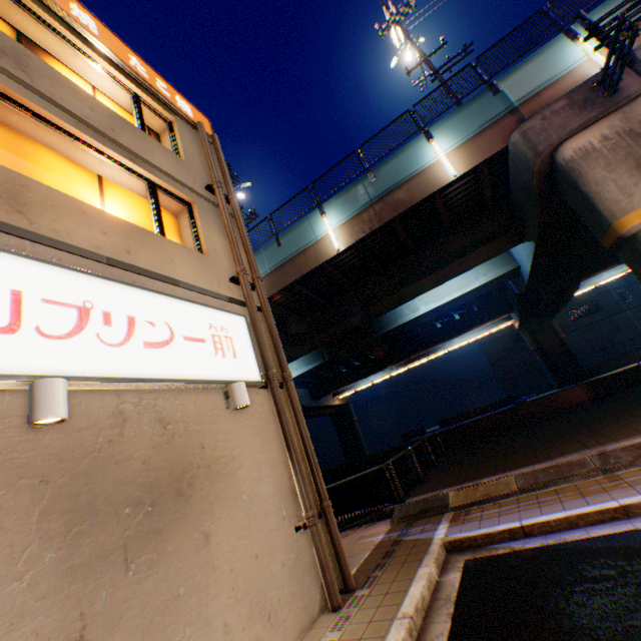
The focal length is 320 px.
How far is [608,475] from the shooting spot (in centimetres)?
631

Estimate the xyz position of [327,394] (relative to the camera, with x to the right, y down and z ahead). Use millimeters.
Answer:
(733, 8283, 36062)

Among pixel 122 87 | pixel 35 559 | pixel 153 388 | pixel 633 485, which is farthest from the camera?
pixel 122 87

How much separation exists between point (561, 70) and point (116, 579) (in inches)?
641

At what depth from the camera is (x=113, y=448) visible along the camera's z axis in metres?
3.68

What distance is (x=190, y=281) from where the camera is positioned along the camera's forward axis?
6137 mm

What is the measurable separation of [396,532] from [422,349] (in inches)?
966

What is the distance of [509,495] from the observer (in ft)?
23.6

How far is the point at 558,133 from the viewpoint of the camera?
9461 mm

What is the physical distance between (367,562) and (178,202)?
8744 mm

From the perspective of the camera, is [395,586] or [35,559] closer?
[35,559]

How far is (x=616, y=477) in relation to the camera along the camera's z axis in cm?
607

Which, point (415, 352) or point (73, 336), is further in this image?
point (415, 352)

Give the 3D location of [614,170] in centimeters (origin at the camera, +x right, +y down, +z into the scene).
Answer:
(799, -407, 871)

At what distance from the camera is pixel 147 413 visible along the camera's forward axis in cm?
421

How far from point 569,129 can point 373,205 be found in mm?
6375

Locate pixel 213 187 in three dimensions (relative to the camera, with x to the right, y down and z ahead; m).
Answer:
(-2.74, -3.41, 8.23)

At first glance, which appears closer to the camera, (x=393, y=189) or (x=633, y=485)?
(x=633, y=485)

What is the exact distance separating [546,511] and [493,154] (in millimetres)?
10776

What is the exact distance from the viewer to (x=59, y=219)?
4.45m

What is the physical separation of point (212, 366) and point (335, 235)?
9784mm

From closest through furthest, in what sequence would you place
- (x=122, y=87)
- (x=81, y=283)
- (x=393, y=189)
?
(x=81, y=283), (x=122, y=87), (x=393, y=189)

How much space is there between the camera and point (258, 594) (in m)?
4.34
